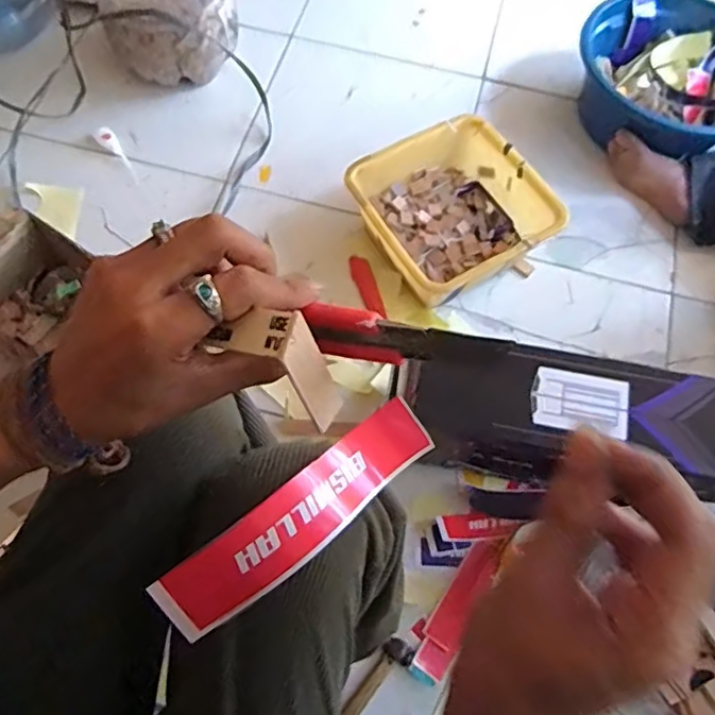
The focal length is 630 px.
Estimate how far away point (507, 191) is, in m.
0.983
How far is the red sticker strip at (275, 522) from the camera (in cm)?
38.6
